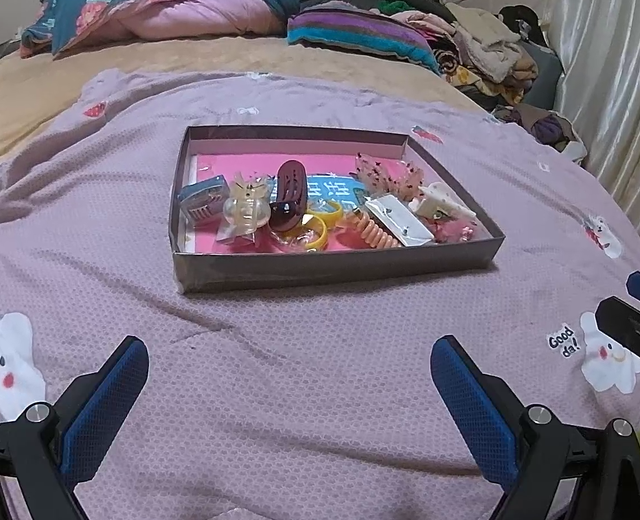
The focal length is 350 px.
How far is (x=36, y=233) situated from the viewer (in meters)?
0.252

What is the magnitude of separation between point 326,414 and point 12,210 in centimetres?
36.4

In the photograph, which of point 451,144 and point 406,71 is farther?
point 406,71

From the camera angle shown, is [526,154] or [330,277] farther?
[526,154]

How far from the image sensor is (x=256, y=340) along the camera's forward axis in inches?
9.04

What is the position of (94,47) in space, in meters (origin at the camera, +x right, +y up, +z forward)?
(-0.821, 0.790, 0.909)

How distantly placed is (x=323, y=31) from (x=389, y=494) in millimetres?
1317

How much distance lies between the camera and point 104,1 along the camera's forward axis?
2.552 feet

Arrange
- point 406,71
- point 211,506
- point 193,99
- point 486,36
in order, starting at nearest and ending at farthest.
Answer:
point 211,506 → point 193,99 → point 406,71 → point 486,36

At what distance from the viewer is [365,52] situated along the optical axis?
1.143 m

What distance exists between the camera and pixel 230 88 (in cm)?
56.4

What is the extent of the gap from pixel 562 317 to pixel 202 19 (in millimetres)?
1346

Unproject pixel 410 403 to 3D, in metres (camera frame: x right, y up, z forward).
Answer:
(0.061, -0.095, 0.213)

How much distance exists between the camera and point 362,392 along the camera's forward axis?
21.6 centimetres

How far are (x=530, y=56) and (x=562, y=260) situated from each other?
1919mm

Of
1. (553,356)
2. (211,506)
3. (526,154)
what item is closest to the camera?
(211,506)

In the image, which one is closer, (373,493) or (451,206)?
(373,493)

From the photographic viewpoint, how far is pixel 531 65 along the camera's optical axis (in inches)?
58.85

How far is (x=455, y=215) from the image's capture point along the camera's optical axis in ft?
1.102

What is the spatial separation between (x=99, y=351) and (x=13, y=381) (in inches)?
2.98

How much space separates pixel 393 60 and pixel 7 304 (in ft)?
4.499

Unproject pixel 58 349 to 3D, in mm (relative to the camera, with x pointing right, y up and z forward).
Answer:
(-177, -64, 183)

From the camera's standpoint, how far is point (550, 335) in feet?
0.910
